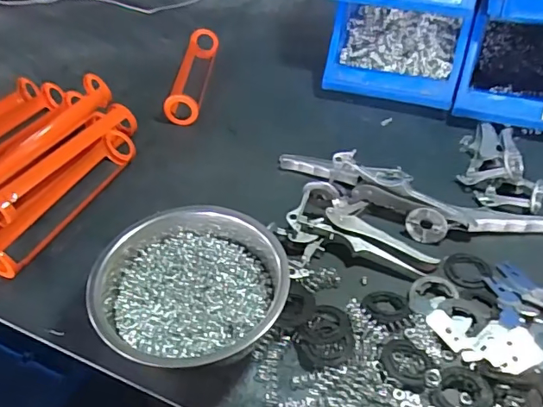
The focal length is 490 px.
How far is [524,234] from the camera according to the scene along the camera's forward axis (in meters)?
0.588

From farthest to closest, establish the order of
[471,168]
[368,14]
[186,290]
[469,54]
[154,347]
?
[368,14], [469,54], [471,168], [186,290], [154,347]

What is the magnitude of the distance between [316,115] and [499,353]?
0.438 m

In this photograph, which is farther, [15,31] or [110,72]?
[15,31]

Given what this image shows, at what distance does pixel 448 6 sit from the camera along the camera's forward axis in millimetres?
684

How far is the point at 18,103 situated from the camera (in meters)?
0.828

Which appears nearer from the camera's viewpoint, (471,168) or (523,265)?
(523,265)

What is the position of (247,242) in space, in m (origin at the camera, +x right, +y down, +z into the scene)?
(-0.027, 0.043, 0.537)

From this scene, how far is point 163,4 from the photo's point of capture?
112.0 centimetres

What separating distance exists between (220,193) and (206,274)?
0.591 feet

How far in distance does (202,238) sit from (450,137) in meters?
0.409

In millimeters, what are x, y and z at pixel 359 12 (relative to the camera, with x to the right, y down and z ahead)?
(145, -318, 821)

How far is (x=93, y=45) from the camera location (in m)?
0.989

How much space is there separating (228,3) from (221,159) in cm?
56.5

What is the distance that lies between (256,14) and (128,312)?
0.818 m

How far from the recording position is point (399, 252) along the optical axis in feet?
1.804

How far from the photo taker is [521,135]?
72.8 centimetres

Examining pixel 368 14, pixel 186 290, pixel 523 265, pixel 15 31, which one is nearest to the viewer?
pixel 186 290

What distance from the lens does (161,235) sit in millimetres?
528

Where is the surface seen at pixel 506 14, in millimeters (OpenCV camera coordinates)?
(301, -244, 650)

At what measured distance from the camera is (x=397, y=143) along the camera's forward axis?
711 mm

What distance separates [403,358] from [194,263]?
0.226m
